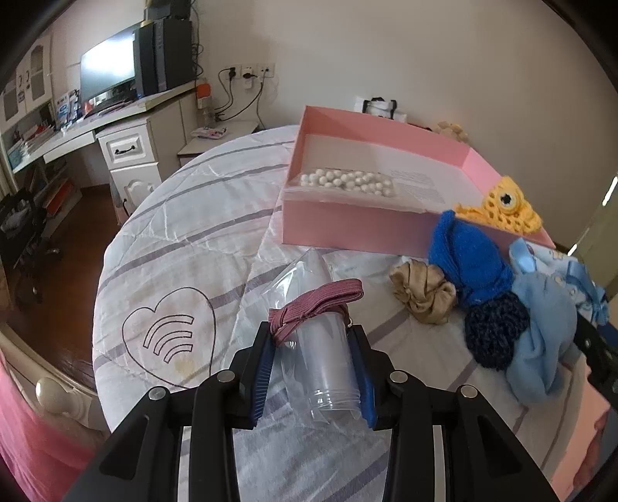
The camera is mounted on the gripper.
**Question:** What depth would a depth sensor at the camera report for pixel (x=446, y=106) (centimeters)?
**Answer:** 110.4

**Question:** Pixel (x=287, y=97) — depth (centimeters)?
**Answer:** 117.2

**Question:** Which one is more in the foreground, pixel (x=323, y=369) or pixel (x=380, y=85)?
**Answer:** pixel (x=323, y=369)

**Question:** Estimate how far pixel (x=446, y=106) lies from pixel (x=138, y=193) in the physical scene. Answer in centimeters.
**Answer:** 191.4

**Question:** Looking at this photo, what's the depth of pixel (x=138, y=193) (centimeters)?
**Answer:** 104.3

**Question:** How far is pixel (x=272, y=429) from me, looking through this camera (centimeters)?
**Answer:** 13.8

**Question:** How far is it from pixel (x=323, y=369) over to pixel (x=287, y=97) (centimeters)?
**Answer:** 152.6

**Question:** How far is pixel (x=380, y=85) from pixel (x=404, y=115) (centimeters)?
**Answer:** 25.0

